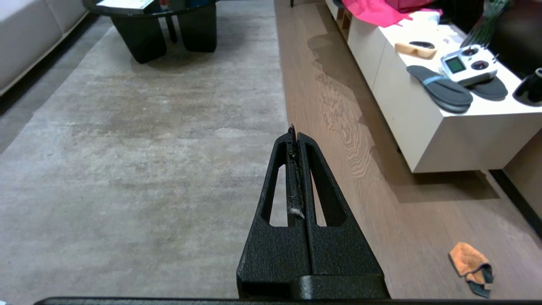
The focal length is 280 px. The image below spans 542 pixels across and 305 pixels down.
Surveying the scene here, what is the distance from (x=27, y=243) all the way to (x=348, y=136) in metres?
1.45

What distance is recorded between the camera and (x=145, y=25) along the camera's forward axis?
1.77m

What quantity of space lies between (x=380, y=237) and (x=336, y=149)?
0.47m

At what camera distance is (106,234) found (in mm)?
1056

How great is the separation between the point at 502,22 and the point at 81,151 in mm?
2008

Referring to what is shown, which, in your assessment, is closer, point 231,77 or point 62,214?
point 62,214

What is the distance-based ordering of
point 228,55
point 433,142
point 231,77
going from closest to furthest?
point 433,142, point 231,77, point 228,55

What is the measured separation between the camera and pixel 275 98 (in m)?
1.62

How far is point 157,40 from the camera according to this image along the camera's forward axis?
1.89m

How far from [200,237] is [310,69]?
133.2 centimetres

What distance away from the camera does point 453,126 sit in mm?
910

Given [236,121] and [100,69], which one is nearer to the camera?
[236,121]

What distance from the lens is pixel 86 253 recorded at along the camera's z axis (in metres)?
1.01

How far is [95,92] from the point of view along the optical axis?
1.70 metres

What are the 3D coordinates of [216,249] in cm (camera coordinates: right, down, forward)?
(-19.5, 33.9, 100.6)

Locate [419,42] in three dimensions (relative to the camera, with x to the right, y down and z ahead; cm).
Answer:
(62.2, -47.9, 111.0)

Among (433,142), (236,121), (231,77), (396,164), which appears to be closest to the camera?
(433,142)

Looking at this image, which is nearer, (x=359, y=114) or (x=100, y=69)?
(x=359, y=114)

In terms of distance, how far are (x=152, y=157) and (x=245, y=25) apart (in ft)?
5.15

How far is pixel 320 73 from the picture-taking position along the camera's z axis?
1.82m

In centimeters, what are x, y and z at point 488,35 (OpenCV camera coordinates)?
(85.9, -48.2, 105.2)

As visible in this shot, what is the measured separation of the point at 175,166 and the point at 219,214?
1.169 ft

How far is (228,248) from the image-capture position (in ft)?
3.30
